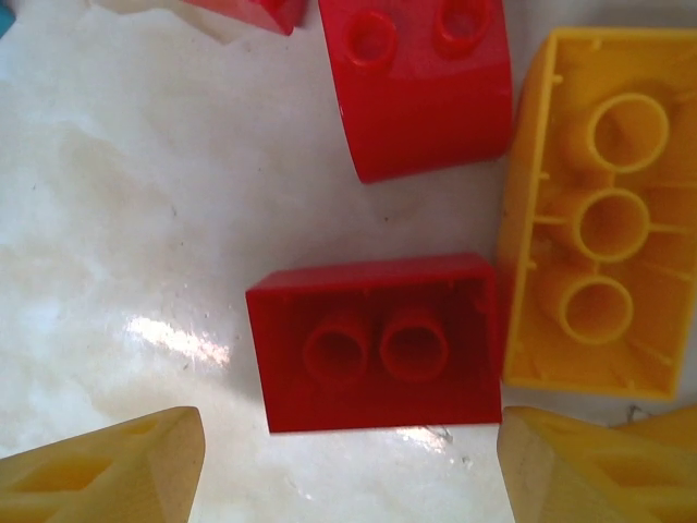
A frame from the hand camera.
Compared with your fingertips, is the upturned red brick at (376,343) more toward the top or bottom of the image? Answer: top
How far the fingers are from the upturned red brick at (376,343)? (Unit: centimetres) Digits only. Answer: 1.9
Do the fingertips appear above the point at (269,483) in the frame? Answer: yes
